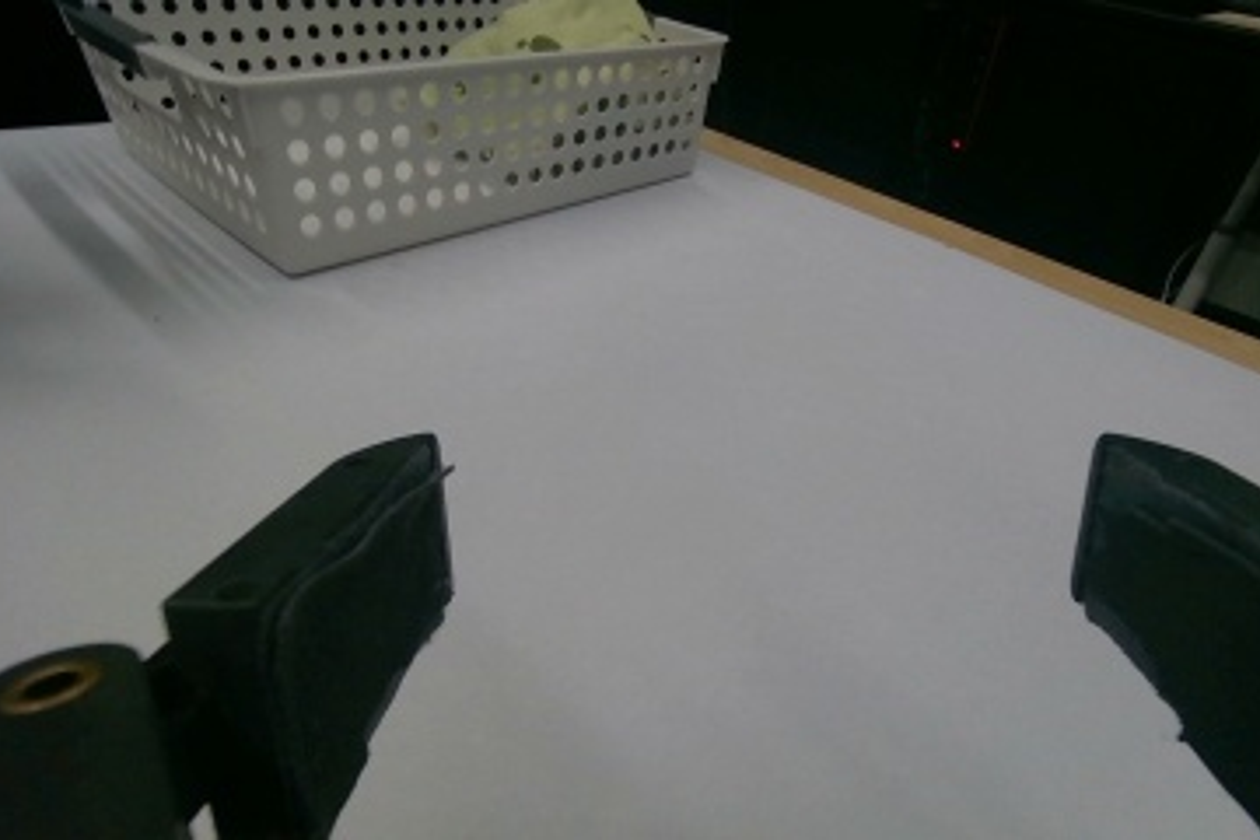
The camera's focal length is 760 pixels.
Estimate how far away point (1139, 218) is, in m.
1.624
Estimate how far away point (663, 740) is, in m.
0.177
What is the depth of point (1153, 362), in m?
0.364
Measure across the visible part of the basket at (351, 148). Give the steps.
Actual size ≈ 30.7 cm
Edge pixels: (120, 136), (698, 136)
Apparent size = 698 - 120 = 578 px
